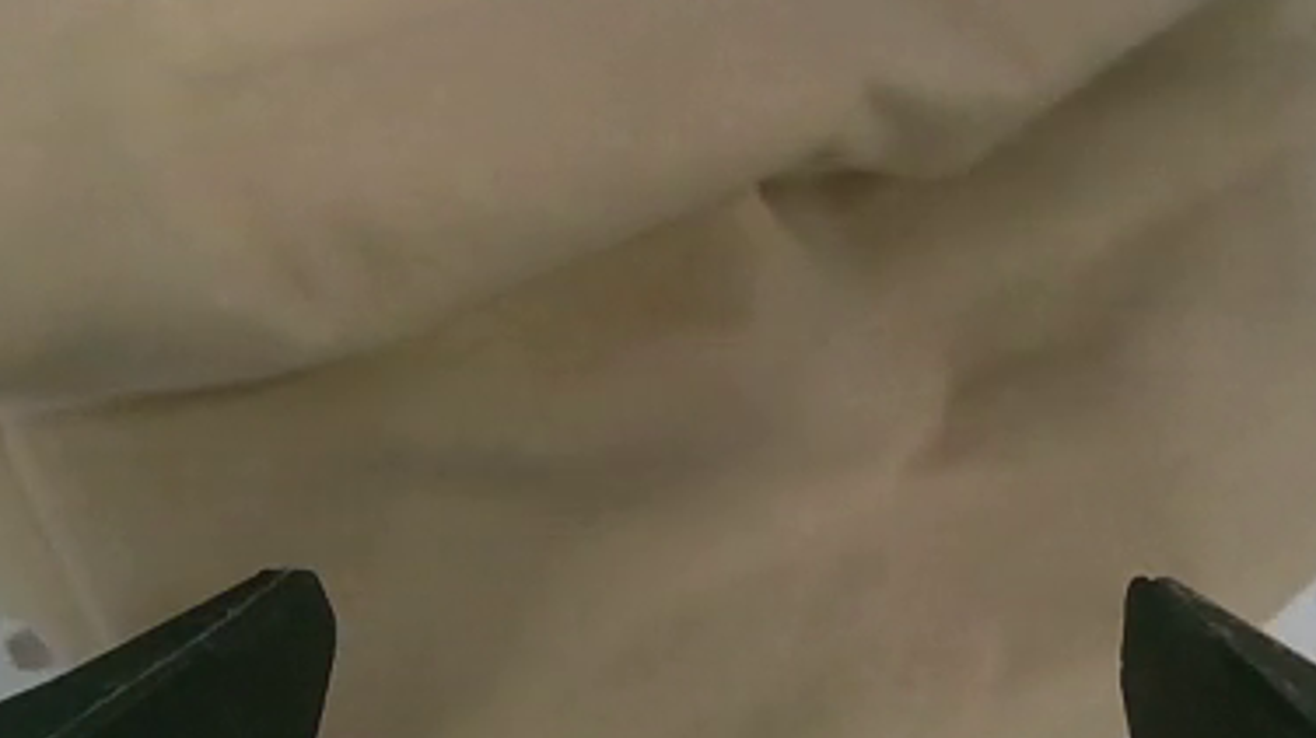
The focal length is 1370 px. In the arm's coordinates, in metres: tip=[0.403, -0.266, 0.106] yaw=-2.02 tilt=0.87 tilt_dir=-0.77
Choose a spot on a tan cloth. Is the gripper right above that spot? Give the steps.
Tan cloth: pixel (638, 103)
Going straight down, the gripper lands at: (588, 528)
Offset right in the image ≈ -0.004 m
Offset up in the image ≈ 0.057 m
Image right, in the arm's axes = (cos(yaw), sin(yaw)) = (cos(-2.02), sin(-2.02)) = (-0.434, -0.901)
Image up, in the arm's axes = (-sin(yaw), cos(yaw)) = (0.901, -0.434)
Move = offset right · image right + offset up · image up = -0.004 · (-0.434, -0.901) + 0.057 · (0.901, -0.434) = (0.053, -0.021) m
Goal = tip + move = (0.403, -0.266) + (0.053, -0.021) = (0.456, -0.287) m
Distance to move = √(0.053² + (-0.021)²) = 0.057 m
Lined up (within 0.02 m)? 0.057 ≥ 0.02, so no
